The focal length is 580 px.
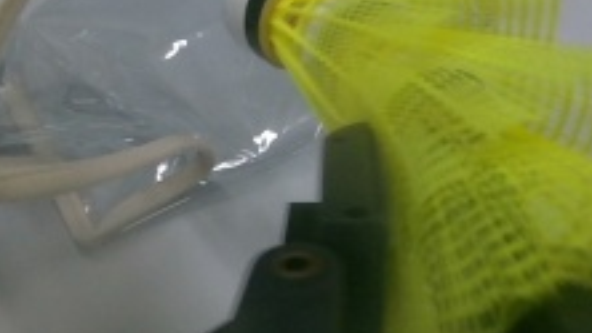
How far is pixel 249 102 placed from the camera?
1.012 feet

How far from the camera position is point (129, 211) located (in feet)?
0.892

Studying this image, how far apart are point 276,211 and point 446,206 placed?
0.193 m

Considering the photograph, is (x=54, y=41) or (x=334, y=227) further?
(x=54, y=41)

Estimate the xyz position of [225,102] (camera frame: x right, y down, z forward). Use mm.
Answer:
(-37, -34, 312)

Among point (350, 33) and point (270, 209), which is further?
point (270, 209)

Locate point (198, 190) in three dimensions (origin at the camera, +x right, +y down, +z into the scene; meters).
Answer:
(-0.046, 0.011, 0.284)

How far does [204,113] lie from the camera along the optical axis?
0.310m

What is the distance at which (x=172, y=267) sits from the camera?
264 mm

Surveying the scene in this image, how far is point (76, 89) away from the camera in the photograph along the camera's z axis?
0.334 meters

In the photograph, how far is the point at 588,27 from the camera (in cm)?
30.3

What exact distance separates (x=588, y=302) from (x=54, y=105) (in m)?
0.315

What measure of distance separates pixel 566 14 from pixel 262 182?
0.195 m

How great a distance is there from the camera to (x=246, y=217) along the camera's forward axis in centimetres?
27.2

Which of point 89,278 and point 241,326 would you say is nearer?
point 241,326

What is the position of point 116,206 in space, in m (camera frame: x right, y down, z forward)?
(-0.082, 0.018, 0.277)

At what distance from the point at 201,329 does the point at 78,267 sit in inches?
2.67

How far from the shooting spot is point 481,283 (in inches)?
2.87

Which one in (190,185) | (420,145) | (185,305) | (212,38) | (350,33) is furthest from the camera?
(212,38)

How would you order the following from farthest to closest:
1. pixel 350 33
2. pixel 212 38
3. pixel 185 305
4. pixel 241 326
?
pixel 212 38
pixel 185 305
pixel 350 33
pixel 241 326

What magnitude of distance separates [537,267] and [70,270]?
9.54 inches

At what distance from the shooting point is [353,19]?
0.129 m
